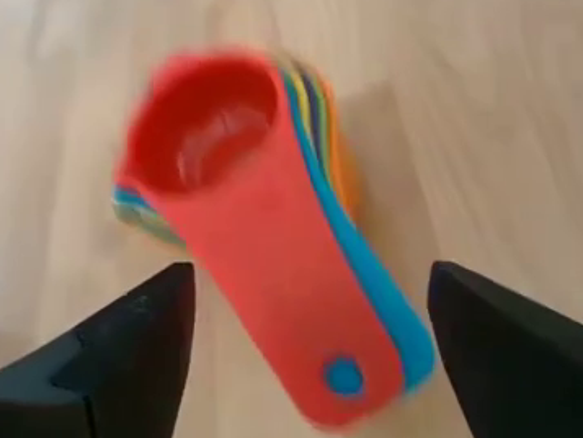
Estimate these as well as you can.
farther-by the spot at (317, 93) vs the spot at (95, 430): 4.6 in
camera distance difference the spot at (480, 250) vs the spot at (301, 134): 1.3 in
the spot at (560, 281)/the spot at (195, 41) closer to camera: the spot at (560, 281)
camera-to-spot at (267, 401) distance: 7.8 in
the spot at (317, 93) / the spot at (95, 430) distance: 5.4 in
